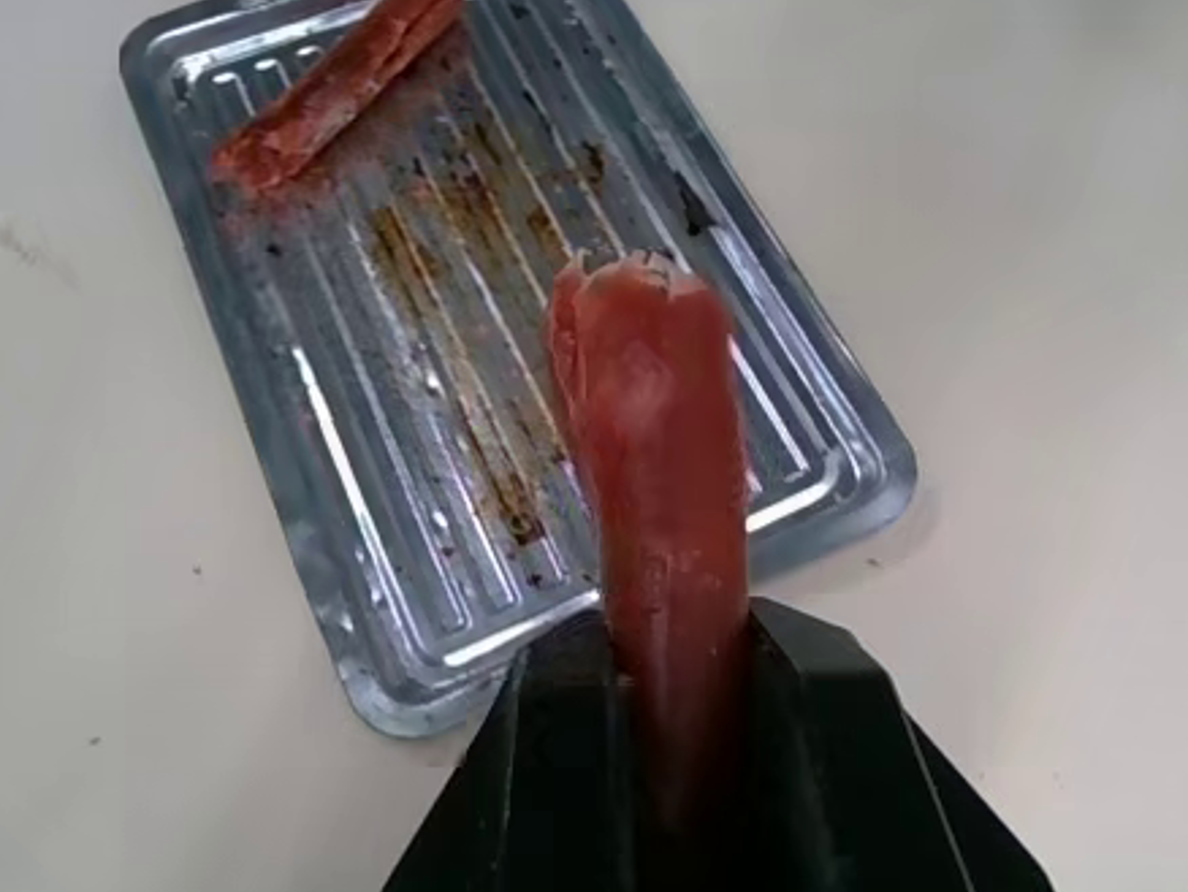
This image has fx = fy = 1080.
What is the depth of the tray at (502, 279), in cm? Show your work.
Physical span ≈ 14.2 cm
Opposite edges: (241, 400), (733, 173)
Span in pixels = √((733 − 241)² + (400 − 173)²) = 542 px
Distance from the camera = focal length × physical span / span in pixels = 1080 × 14.2 / 542 = 28.3 cm
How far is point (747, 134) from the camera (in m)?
0.306
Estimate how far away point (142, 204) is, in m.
0.300
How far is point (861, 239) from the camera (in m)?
0.292
